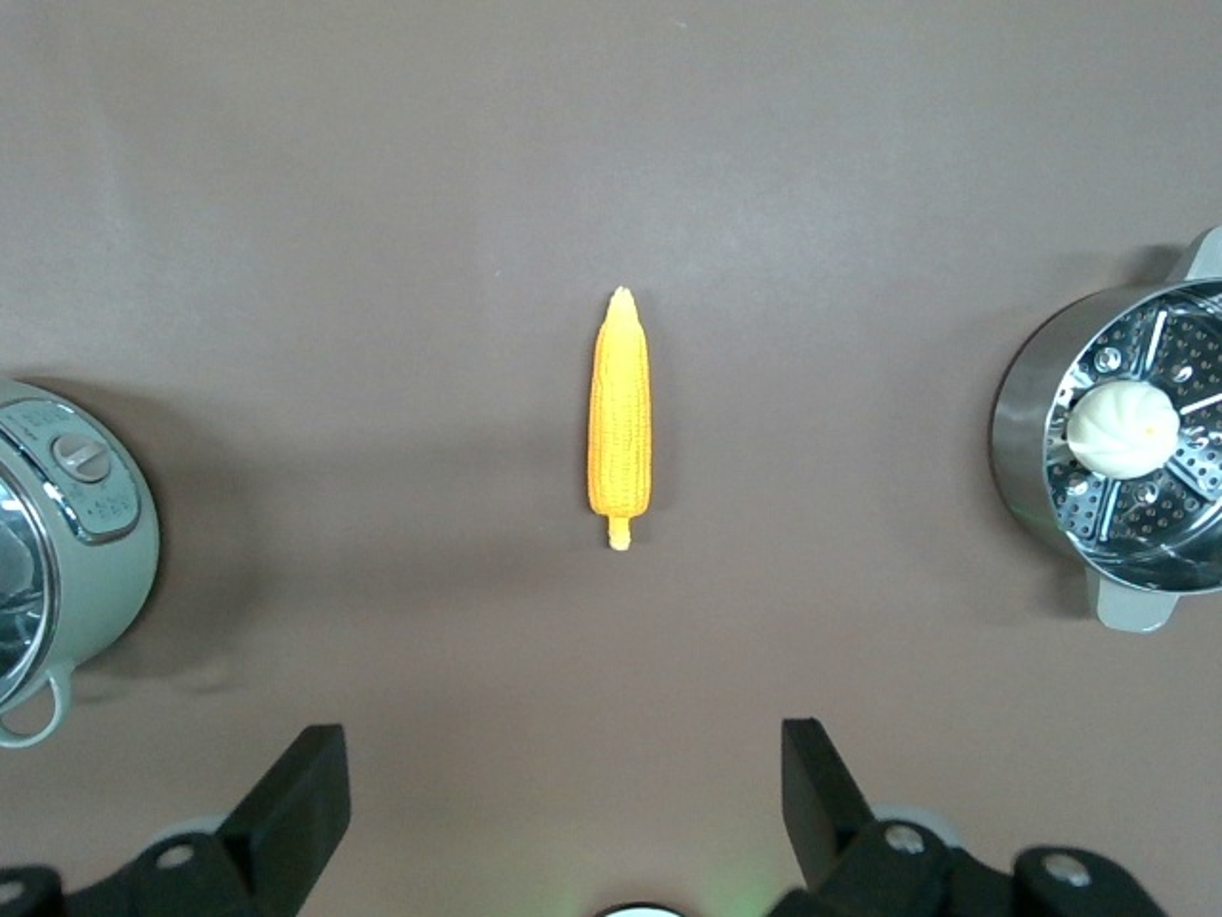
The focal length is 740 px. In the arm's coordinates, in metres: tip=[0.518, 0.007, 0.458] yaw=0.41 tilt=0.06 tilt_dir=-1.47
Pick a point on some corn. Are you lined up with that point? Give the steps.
Corn: pixel (617, 463)
Going straight down, the gripper lands at: (606, 444)
Error right in the picture ≈ 0.009 m
Error up in the picture ≈ -0.015 m
Picture right, in the arm's axes = (cos(yaw), sin(yaw)) = (cos(0.41), sin(0.41)) = (0.917, 0.399)
Picture up, in the arm's axes = (-sin(yaw), cos(yaw)) = (-0.399, 0.917)
Move = error right × picture right + error up × picture up = 0.009 × (0.917, 0.399) + (-0.015) × (-0.399, 0.917) = (0.014, -0.010) m
Goal = tip + move = (0.518, 0.007) + (0.014, -0.010) = (0.532, -0.003) m
Length of the move = √(0.014² + (-0.010)²) = 0.017 m
Lined up (within 0.02 m)? 0.017 < 0.02, so yes
